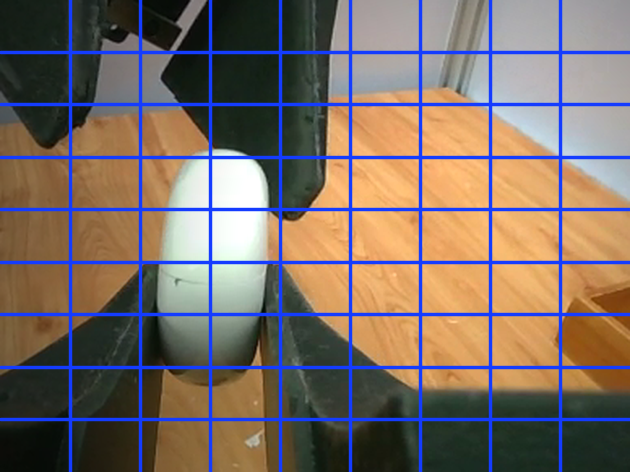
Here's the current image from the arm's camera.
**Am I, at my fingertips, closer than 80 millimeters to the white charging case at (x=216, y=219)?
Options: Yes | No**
Yes

